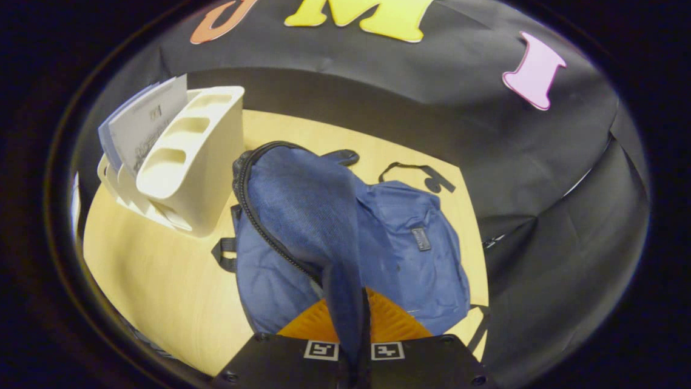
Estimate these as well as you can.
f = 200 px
the spot at (343, 351) range from camera (meters) ... 0.058
measured depth of the spot at (251, 261) (meters) ... 0.232
the spot at (511, 280) minus the spot at (391, 262) depth (meters) ... 0.275
spatial distance the spot at (391, 262) to the spot at (251, 261) (meters) ... 0.210
nearer the camera, the spot at (424, 141) or the spot at (437, 93) ... spot at (437, 93)
the spot at (458, 108) depth (meters) ... 0.428
distance between the spot at (458, 108) and the spot at (437, 93) (meters) ... 0.075
